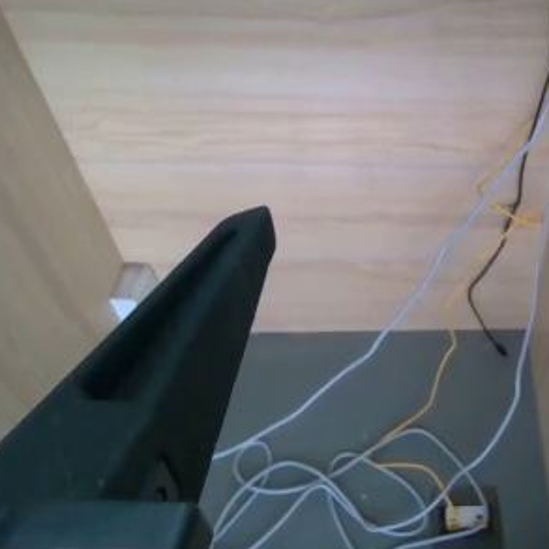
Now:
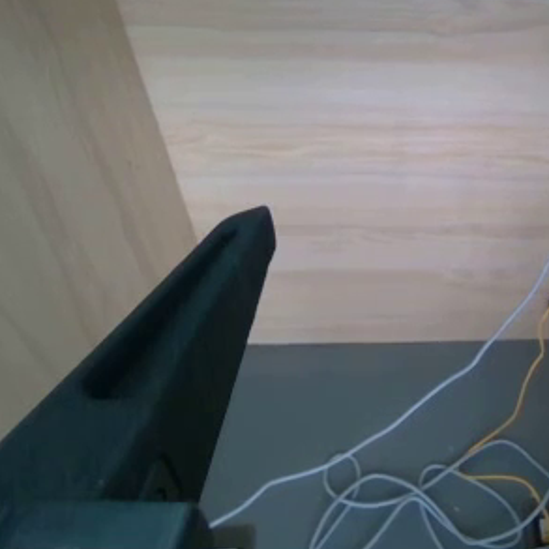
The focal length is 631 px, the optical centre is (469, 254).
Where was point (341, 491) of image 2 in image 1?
[250, 478]
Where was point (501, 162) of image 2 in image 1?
[399, 150]
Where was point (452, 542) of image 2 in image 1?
[355, 529]
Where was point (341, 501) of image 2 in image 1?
[249, 487]
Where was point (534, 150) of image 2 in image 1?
[431, 138]
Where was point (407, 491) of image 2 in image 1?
[315, 479]
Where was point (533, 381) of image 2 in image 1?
[453, 371]
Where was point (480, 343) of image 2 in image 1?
[405, 333]
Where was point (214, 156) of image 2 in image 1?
[112, 143]
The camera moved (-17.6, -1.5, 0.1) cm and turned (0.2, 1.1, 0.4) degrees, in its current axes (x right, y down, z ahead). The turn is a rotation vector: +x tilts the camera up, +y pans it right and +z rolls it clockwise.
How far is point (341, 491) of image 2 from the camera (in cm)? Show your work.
Match in image 1: (250, 478)
Lens distortion: small
With the camera's turn undone = (250, 478) rotated by (-0.2, -1.1, -0.4) degrees = (238, 484)
Shift in x = 238 - 341 = -103 px
Pixels from centre = 238 - 469 = -231 px
Depth = (focal length * move right - pixels from centre * move ahead) / shift = (631 * (-17.6) - (-231) * 0.1) / (-103) = (-11105.6 - (-23.1)) / (-103) = -11082.5 / (-103) = 107.6 cm
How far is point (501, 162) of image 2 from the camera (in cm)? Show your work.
Match in image 1: (399, 150)
Lens distortion: small
With the camera's turn undone = (399, 150) rotated by (-0.2, -1.1, -0.4) degrees = (386, 153)
Shift in x = 386 - 501 = -115 px
Pixels from centre = 386 - 469 = -83 px
Depth = (focal length * move right - pixels from centre * move ahead) / shift = (631 * (-17.6) - (-83) * 0.1) / (-115) = (-11105.6 - (-8.3)) / (-115) = -11097.3 / (-115) = 96.5 cm
